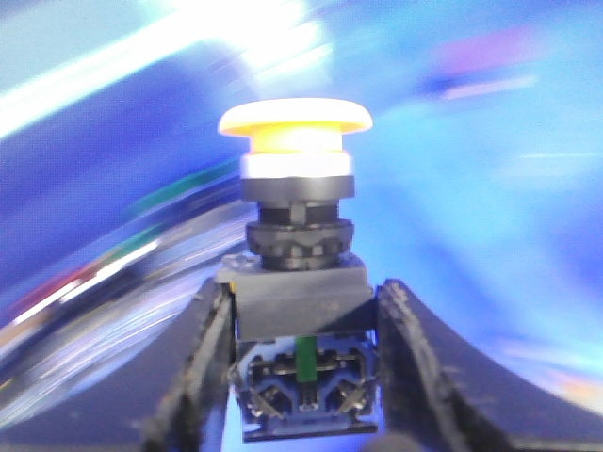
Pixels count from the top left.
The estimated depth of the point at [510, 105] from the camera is 50 centimeters.
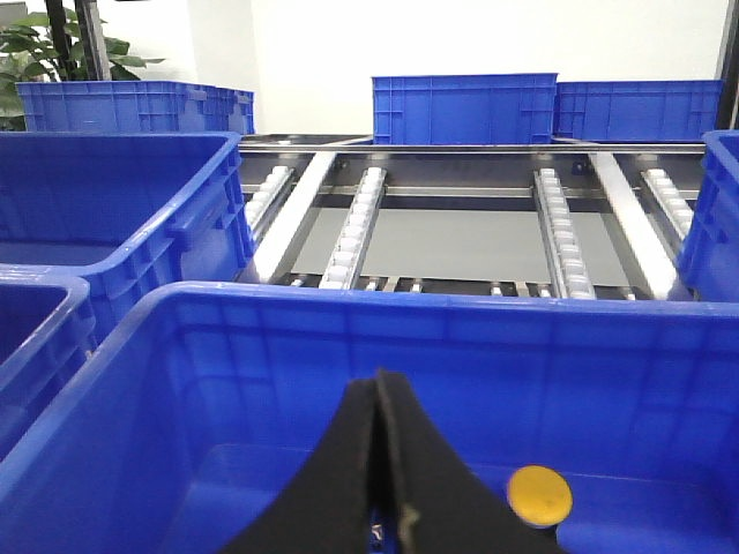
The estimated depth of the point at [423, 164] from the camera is 104 centimeters.
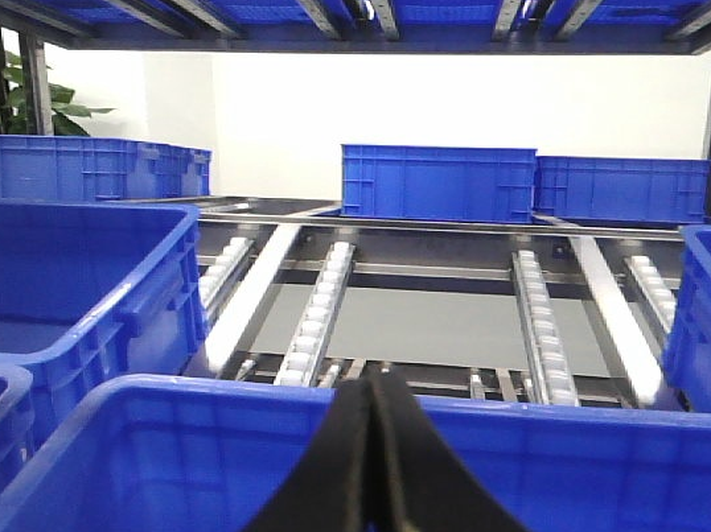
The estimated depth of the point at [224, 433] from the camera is 45 centimeters.
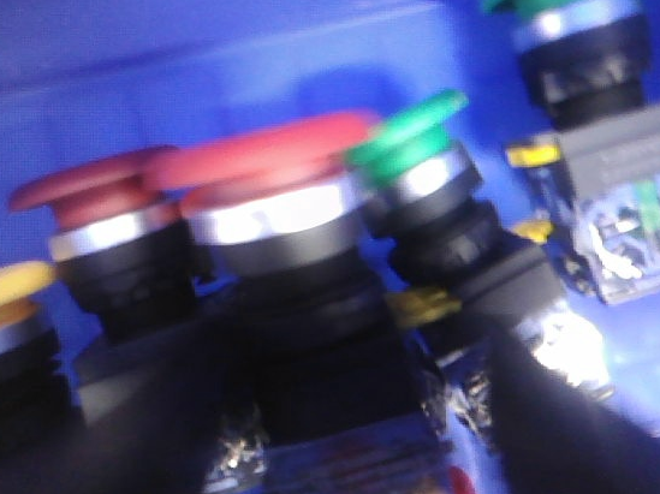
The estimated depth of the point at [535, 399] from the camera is 9 centimeters.
